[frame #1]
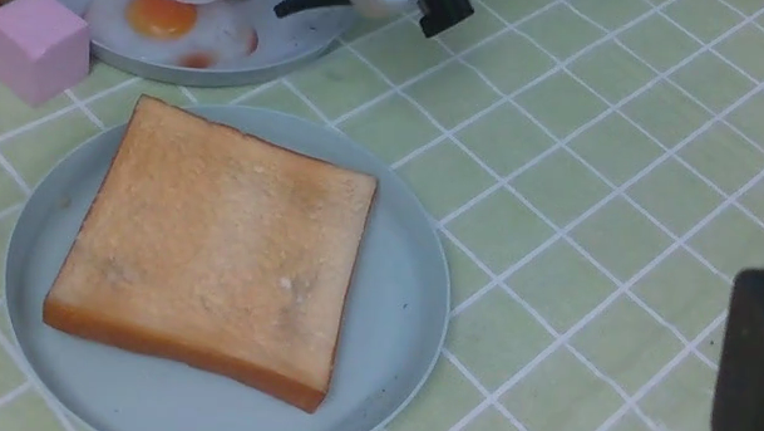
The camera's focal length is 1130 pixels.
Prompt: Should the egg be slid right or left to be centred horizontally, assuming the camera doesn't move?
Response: Right.

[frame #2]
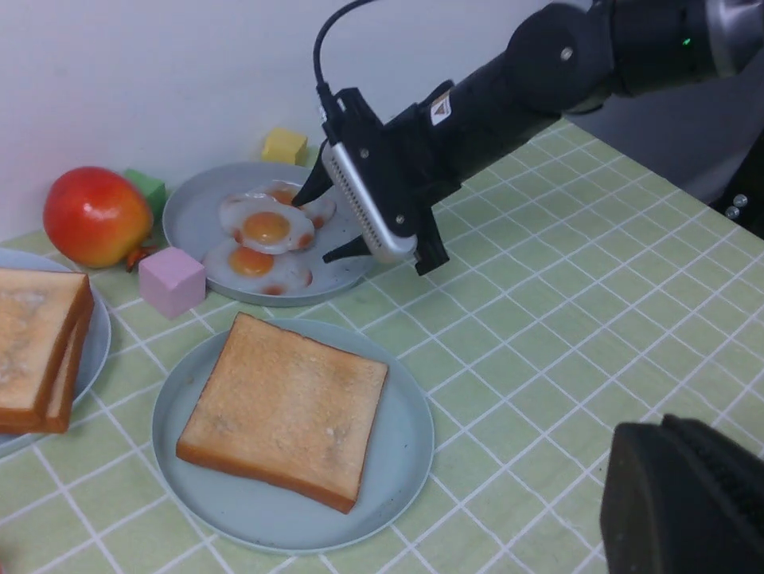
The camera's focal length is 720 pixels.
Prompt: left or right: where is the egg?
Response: Left.

